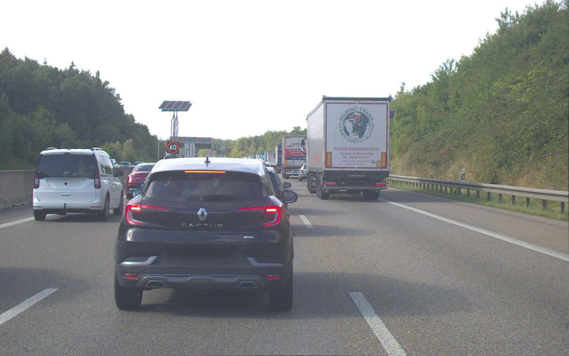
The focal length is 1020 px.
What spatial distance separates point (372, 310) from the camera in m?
10.6

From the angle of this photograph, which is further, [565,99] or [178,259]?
[565,99]

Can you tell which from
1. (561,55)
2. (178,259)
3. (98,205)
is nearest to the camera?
(178,259)

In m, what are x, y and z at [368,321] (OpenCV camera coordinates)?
(0.83, 1.41, 9.82)

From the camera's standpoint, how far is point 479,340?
28.9 ft

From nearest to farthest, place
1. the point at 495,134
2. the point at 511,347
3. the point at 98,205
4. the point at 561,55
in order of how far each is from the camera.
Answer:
1. the point at 511,347
2. the point at 98,205
3. the point at 495,134
4. the point at 561,55

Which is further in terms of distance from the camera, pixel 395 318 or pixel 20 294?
pixel 20 294

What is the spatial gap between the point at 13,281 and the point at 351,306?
4.66 meters

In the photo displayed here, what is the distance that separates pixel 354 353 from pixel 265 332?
125 centimetres

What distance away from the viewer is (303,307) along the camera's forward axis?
10.8 meters

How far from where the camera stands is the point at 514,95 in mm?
73354

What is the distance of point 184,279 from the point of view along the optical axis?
9424mm

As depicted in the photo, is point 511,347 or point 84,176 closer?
point 511,347

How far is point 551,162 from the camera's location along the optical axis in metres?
46.3

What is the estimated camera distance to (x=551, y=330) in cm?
930

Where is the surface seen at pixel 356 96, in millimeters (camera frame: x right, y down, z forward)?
(2790, -2943, 38516)

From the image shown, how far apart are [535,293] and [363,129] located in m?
26.7

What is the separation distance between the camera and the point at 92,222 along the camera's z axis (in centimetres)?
2482

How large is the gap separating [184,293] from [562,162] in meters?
35.0

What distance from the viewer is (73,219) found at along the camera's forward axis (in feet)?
85.2

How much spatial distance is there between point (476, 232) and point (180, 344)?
48.5 ft

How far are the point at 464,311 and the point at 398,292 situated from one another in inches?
62.3

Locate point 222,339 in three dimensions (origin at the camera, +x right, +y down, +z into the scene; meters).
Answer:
(-0.52, 1.42, 8.77)
